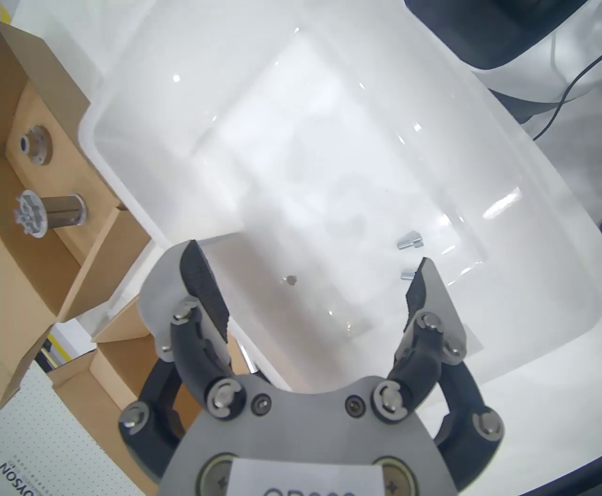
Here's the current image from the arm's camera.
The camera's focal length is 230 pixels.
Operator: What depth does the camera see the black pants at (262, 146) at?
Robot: I don't see the black pants anywhere in the frame.
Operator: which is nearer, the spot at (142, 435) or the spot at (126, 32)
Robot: the spot at (142, 435)
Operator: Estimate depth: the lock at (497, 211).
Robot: I can't find the lock in this picture.
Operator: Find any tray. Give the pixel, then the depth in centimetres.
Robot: (141, 206), 15 cm
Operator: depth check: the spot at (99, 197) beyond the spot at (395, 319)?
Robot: yes
